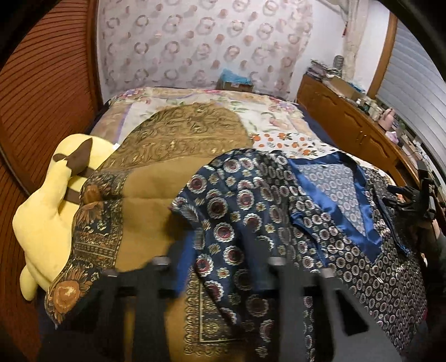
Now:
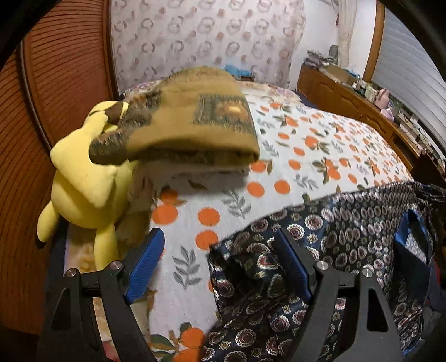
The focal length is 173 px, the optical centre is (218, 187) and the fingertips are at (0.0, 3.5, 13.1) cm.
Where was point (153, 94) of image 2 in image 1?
[113, 196]
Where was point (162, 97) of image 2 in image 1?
[126, 209]
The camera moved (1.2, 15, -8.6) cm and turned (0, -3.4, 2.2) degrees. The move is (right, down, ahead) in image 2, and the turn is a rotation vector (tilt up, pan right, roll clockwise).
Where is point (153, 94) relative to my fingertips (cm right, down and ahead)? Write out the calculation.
Same point in image 1: (113, 196)
Lens distortion: too large to triangulate
Depth ~ 22.1 cm
Right of the camera ~ -9.8 cm
Down from the camera ~ -14.1 cm
Offset = (right, down, depth) - fingertips = (-9.8, -14.1, 22.1) - (0.0, 3.5, 13.1) = (-9.8, -17.6, 9.0) cm
Would closing now pinch that exact spot? no
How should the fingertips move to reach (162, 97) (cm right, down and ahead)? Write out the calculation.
Same point in image 1: (126, 209)
Lens distortion: too large to triangulate
Depth ~ 21.6 cm
Right of the camera ~ -8.0 cm
Down from the camera ~ -13.0 cm
Offset = (right, down, depth) - fingertips = (-8.0, -13.0, 21.6) - (0.0, 3.5, 13.1) = (-8.0, -16.5, 8.5) cm
Would closing now pinch that exact spot? no
